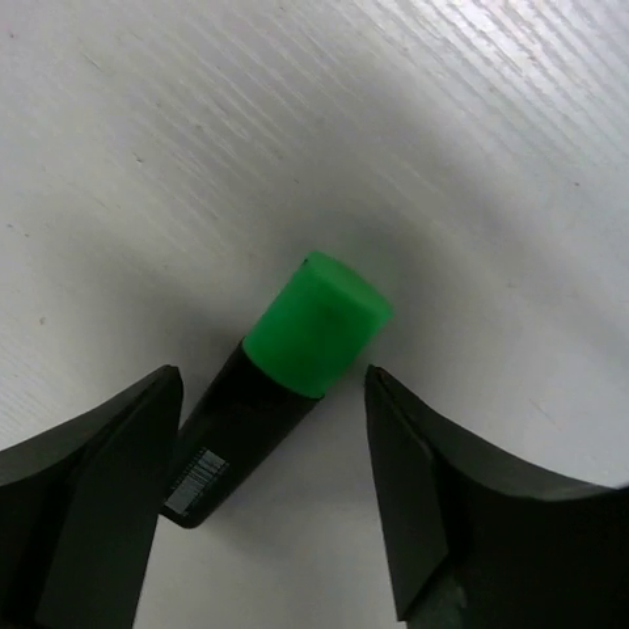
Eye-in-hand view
[INFO] the green-capped highlighter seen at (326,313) L/R of the gripper: right
